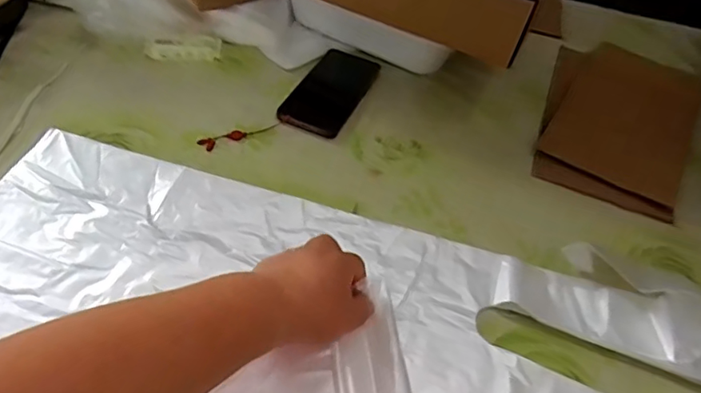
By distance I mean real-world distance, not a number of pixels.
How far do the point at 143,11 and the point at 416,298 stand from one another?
484mm

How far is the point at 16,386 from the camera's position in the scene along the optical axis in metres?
0.219

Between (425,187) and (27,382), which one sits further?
(425,187)

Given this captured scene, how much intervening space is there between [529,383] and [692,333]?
162mm

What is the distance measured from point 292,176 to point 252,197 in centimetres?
5.2

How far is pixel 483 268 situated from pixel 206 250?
0.259 m

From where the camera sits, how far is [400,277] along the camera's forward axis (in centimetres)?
50.6

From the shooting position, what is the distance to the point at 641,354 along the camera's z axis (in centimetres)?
48.2

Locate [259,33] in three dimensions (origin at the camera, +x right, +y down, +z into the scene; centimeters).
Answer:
(-12.2, -21.8, 72.8)

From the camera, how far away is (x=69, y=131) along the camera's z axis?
0.577 metres

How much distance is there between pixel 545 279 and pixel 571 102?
0.926 ft

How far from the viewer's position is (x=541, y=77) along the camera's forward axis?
761mm

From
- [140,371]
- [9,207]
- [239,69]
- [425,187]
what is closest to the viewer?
[140,371]

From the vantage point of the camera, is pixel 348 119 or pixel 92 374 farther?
pixel 348 119

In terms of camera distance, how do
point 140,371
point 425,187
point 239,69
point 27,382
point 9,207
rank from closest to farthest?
point 27,382
point 140,371
point 9,207
point 425,187
point 239,69

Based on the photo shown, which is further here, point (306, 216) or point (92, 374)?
point (306, 216)

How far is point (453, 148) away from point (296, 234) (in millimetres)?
234

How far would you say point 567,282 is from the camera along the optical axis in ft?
1.709

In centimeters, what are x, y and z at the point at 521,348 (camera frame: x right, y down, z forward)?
(14.7, 13.2, 47.7)

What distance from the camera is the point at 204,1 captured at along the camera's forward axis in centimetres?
72.6

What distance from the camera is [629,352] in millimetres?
483

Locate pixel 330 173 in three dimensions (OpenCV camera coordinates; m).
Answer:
(-0.022, -0.024, 0.586)

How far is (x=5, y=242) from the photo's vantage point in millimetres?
477
